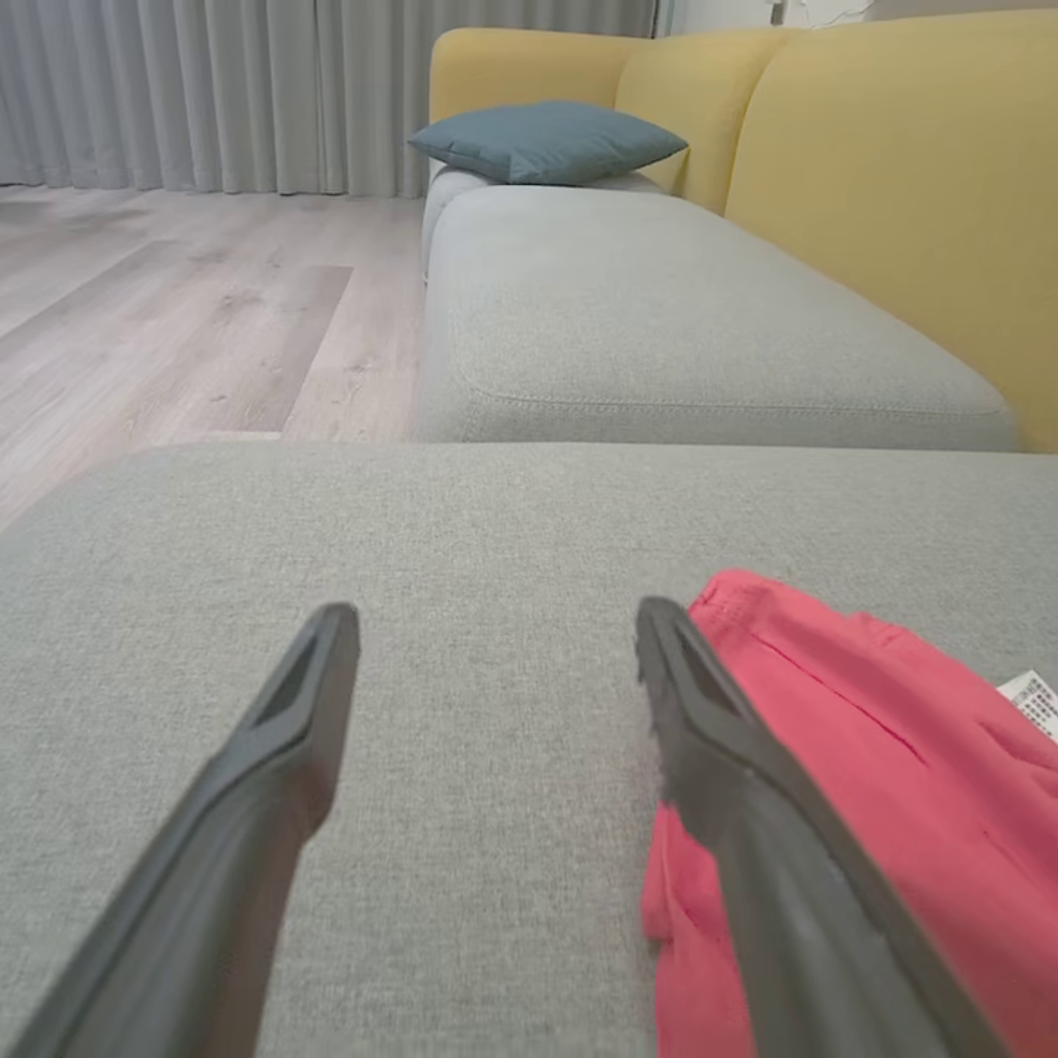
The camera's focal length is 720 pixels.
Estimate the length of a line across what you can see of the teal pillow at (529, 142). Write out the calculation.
Real size: about 64.5 cm
Edges: (409, 142), (684, 142)
Size in the image = 684 - 409 = 275 px
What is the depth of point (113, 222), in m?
2.67
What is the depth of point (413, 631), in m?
0.29
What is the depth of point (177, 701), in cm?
26.0
